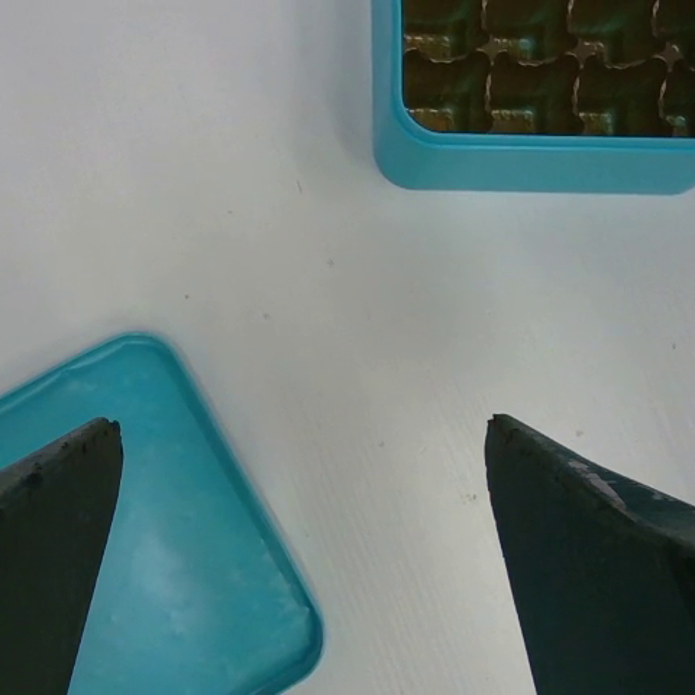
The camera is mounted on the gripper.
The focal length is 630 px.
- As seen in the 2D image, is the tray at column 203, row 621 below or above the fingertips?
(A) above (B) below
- B
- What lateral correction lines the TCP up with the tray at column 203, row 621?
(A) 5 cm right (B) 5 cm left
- B
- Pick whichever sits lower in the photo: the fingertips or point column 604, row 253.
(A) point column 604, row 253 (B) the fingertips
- B
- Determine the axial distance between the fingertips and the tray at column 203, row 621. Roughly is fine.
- 1 cm
